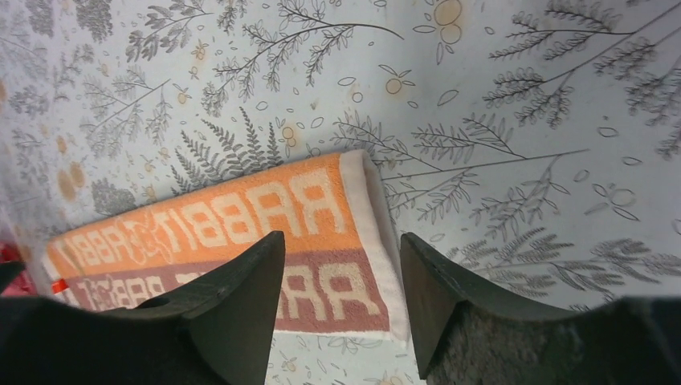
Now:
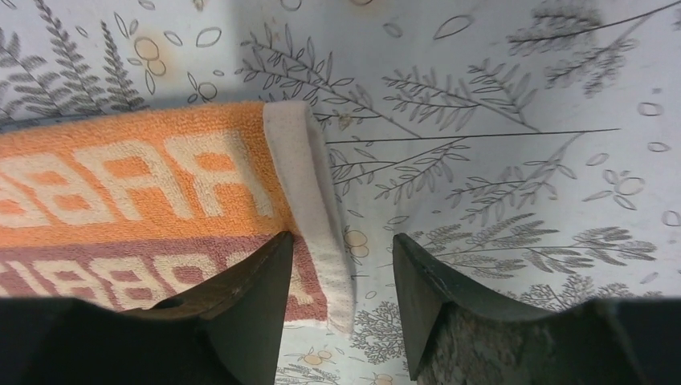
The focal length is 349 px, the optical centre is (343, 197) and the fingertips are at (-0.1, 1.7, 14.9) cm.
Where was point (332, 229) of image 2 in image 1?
[382, 240]
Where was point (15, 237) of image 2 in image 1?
[208, 253]
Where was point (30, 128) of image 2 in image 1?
[229, 180]
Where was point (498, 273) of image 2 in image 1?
[532, 290]
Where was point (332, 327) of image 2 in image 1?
[394, 337]
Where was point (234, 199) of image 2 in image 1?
[324, 220]
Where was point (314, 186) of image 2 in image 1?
[367, 203]
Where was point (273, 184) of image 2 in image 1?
[344, 206]
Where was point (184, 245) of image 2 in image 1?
[295, 258]
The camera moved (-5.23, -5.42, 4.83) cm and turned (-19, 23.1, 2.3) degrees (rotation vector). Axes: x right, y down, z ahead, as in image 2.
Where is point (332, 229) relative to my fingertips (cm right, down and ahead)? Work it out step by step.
Same point in image 1: (382, 240)
Lens distortion: small
With the camera's turn undone = (382, 240) rotated by (19, -23.1, -2.3) degrees = (236, 122)
Disparity in y = 122 - 229 = -107 px
Pixels from centre = 122 - 197 = -75 px
Depth = (focal length * move down - pixels from centre * move ahead) / disparity = (349 * (-5.42) - (-75) * 4.83) / (-107) = (-1891.58 - (-362.25)) / (-107) = -1529.33 / (-107) = 14.3 cm
Right of the camera = (x - centre x) * depth / focal length = (332 - 343) * 14.3 / 349 = -0.5 cm
Down from the camera = (y - centre y) * depth / focal length = (229 - 197) * 14.3 / 349 = 1.3 cm
From the fingertips = (right, down, depth) - fingertips = (-0.5, 1.3, 14.3) - (-0.1, 1.7, 14.9) = (-0.4, -0.4, -0.6) cm
Between the fingers? yes
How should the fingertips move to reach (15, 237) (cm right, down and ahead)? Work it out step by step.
Same point in image 1: (208, 253)
Lens distortion: small
With the camera's turn undone = (208, 253) rotated by (19, -23.1, -2.3) degrees = (3, 144)
Disparity in y = 144 - 237 = -93 px
Pixels from centre = 144 - 197 = -53 px
Depth = (focal length * move down - pixels from centre * move ahead) / disparity = (349 * (-5.42) - (-53) * 4.83) / (-93) = (-1891.58 - (-255.99)) / (-93) = -1635.59 / (-93) = 17.6 cm
Right of the camera ≈ -16.7 cm
Down from the camera ≈ 2.0 cm
From the fingertips = (right, down, depth) - fingertips = (-16.7, 2.0, 17.6) - (-0.1, 1.7, 14.9) = (-16.6, 0.3, 2.7) cm
Between the fingers? no
